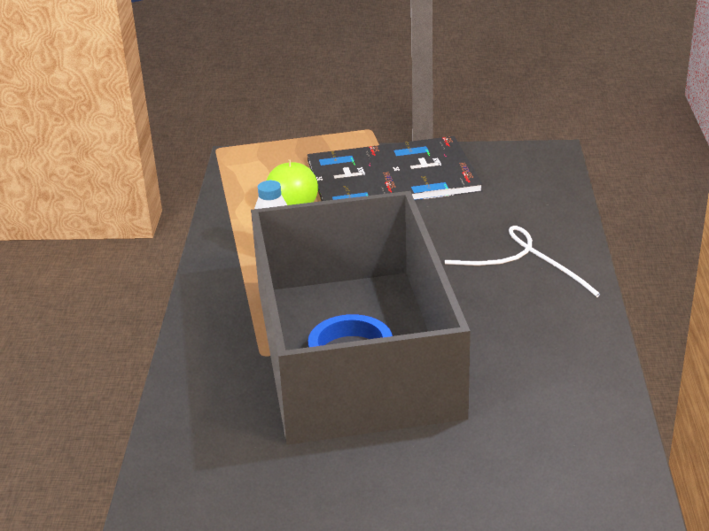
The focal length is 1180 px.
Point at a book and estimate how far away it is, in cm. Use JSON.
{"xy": [395, 170], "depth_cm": 173.4}
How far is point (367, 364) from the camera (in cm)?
121.8
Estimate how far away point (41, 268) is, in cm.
296.6
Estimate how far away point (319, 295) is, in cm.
148.7
